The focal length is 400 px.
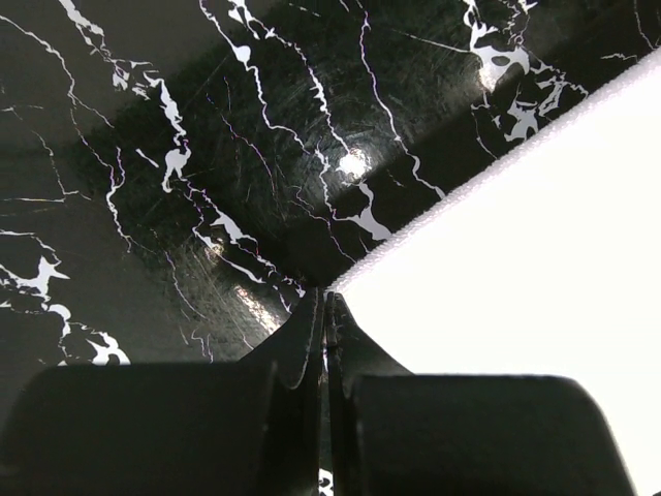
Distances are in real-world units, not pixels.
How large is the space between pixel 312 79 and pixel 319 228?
71 mm

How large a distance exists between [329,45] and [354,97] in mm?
25

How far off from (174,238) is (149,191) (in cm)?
2.4

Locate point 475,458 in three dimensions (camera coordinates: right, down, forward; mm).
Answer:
(11, 15, 30)

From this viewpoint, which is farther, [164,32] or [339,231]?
[339,231]

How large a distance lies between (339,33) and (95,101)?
111 millimetres

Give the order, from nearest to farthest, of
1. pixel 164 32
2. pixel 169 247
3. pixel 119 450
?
1. pixel 119 450
2. pixel 164 32
3. pixel 169 247

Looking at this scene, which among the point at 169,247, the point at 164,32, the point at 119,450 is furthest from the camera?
the point at 169,247

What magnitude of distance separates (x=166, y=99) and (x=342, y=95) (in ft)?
0.261

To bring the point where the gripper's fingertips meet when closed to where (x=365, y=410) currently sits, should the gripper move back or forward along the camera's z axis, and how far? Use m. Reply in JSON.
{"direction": "back", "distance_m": 0.114}

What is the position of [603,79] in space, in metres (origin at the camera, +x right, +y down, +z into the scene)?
(0.145, -0.092, 0.213)

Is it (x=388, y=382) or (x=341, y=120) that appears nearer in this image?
(x=388, y=382)

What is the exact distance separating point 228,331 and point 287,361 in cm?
13.9

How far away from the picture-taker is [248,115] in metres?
0.185

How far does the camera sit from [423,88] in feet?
0.645

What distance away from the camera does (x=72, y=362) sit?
0.657 feet

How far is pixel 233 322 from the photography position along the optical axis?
21.1 cm

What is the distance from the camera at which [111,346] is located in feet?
0.662

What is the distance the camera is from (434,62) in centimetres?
19.4

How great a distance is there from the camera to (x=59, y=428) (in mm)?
31

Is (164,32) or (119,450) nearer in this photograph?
(119,450)

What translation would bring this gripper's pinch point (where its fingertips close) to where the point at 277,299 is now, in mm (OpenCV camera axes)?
(-27, 6, 63)

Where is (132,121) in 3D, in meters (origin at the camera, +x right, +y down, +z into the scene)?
(-0.088, -0.058, 0.176)

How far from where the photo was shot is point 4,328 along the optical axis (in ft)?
0.622

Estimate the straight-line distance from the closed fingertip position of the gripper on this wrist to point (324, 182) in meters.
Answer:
0.074

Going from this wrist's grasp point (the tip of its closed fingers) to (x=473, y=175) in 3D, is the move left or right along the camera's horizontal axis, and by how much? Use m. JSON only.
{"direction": "right", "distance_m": 0.077}

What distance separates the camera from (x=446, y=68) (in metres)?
0.196
